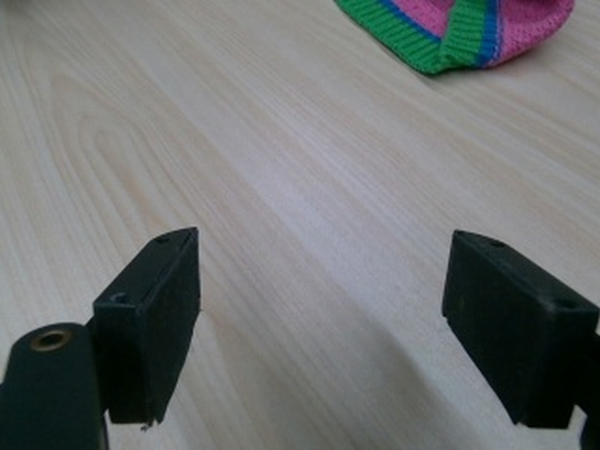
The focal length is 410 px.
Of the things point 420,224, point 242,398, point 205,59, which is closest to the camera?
point 242,398

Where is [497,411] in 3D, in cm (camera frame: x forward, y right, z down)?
(11.3, 5.4, 5.1)

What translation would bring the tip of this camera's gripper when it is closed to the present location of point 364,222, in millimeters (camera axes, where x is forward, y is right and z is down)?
(35, 19, -8)

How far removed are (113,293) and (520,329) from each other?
70mm

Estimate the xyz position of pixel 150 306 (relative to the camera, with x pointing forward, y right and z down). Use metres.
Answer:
(0.065, -0.024, 0.013)

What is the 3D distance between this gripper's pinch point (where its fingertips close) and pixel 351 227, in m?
0.037

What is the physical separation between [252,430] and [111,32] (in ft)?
0.700

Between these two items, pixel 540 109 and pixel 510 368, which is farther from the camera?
pixel 540 109

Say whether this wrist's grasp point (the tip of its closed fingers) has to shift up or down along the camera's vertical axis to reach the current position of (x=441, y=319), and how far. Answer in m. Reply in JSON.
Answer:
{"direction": "down", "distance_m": 0.023}

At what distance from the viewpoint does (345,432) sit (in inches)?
4.38

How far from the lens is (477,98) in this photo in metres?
0.180

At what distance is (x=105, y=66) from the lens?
20.2cm

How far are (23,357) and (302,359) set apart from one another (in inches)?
3.12

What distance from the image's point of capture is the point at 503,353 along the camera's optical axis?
0.077 m

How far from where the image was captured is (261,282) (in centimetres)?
13.6

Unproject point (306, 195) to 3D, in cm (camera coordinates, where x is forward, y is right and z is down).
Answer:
(15.4, 0.2, -1.1)

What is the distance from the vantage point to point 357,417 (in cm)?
11.3

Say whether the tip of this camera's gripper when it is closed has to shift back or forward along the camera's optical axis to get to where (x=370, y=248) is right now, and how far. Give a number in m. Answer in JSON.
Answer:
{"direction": "forward", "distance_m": 0.029}

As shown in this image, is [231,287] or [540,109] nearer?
[231,287]

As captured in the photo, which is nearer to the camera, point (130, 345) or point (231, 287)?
point (130, 345)

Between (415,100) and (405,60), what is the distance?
2.7cm

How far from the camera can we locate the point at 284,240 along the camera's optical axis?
14.4cm

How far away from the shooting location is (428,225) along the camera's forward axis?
14.6 centimetres

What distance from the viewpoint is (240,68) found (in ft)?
0.645

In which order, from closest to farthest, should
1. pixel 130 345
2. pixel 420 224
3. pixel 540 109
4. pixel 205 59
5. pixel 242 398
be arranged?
1. pixel 130 345
2. pixel 242 398
3. pixel 420 224
4. pixel 540 109
5. pixel 205 59

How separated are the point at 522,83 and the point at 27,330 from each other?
218 millimetres

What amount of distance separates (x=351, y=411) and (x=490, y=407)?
0.125ft
